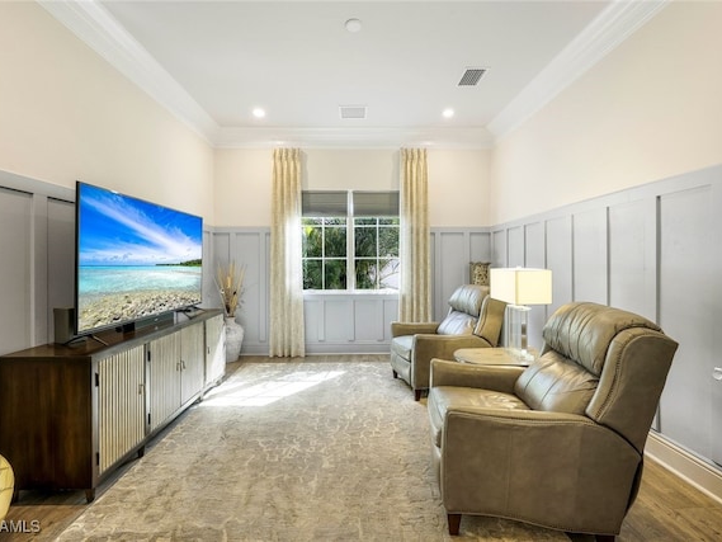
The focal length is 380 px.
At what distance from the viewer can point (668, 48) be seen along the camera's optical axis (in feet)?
7.58

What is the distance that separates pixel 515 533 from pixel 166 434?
8.09 ft

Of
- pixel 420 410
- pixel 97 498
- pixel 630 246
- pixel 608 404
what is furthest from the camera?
pixel 420 410

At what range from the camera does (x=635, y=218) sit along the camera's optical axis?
8.54 feet

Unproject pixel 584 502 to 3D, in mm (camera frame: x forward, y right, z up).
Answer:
(1653, 969, -1002)

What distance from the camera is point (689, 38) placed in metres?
2.16

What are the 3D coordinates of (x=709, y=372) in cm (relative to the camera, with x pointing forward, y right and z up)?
(206, 189, -55)

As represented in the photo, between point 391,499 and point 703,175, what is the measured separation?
2.45 m

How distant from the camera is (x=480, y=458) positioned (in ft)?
5.54

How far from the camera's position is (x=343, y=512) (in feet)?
6.45

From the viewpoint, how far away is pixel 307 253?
17.9 feet

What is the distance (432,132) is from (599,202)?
2724 mm

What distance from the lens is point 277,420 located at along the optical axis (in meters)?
3.13

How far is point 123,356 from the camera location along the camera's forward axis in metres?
2.33

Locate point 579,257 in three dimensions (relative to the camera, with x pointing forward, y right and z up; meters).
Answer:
(3.24, 1.86, 0.12)

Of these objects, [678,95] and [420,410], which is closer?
[678,95]

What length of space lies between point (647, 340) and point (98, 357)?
2.69m

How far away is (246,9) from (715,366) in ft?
11.9

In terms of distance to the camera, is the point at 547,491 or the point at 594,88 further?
the point at 594,88

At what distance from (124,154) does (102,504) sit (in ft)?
8.51

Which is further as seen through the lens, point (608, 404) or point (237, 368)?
point (237, 368)

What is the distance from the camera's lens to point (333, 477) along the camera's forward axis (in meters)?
2.28

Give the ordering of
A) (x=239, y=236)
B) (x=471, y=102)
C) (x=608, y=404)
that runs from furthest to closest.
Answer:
(x=239, y=236)
(x=471, y=102)
(x=608, y=404)
